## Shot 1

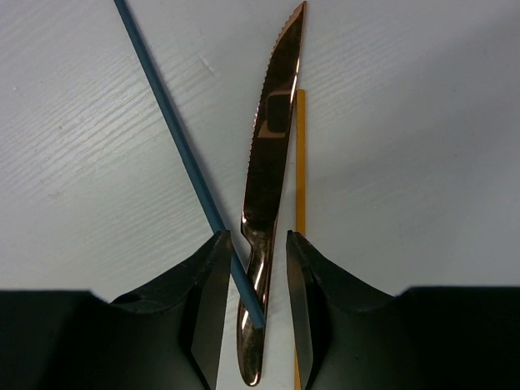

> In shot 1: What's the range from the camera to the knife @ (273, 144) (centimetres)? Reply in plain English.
Estimated at 16.8 cm.
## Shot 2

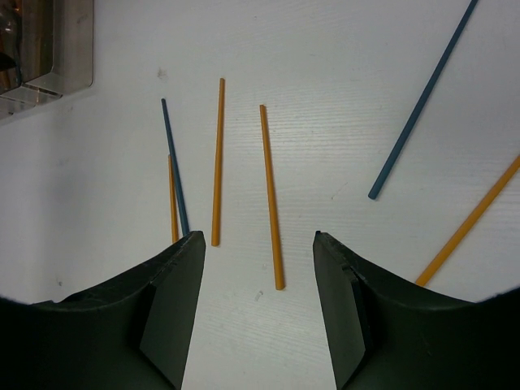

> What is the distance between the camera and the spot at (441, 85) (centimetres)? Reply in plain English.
25.4 cm from the camera.
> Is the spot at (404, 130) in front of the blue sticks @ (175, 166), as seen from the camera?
Yes.
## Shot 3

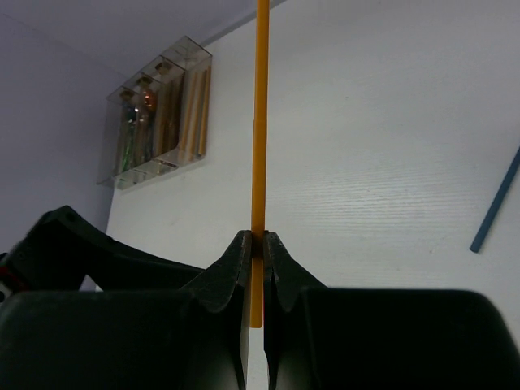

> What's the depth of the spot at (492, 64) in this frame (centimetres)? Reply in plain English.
Roughly 30.5 cm from the viewpoint.
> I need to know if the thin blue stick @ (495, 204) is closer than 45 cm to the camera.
Yes.
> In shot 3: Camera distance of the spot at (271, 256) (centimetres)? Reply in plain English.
It's 10.5 cm away.
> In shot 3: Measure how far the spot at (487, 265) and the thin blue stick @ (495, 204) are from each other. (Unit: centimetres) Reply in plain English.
I get 5.4 cm.
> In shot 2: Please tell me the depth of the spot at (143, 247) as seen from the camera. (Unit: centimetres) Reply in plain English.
The camera is 40.7 cm from the spot at (143, 247).
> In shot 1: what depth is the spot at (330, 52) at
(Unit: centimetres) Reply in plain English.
15.7 cm.
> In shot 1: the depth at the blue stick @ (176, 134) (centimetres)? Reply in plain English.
Depth: 16.7 cm.
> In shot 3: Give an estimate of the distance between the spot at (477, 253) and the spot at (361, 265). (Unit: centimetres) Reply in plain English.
Around 10.8 cm.
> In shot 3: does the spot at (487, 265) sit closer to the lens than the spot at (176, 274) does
No.
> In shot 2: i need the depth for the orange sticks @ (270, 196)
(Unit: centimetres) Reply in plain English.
Close to 32.0 cm.
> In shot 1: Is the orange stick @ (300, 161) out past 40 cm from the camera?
No.
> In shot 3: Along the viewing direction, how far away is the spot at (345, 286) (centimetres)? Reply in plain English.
Close to 35.0 cm.
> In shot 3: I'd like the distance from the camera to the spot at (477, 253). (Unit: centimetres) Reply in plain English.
Roughly 27.8 cm from the viewpoint.
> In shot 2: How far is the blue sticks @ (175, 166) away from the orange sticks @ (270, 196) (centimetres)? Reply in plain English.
~13.3 cm
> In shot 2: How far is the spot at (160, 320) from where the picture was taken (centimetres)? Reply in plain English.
Depth: 8.7 cm.
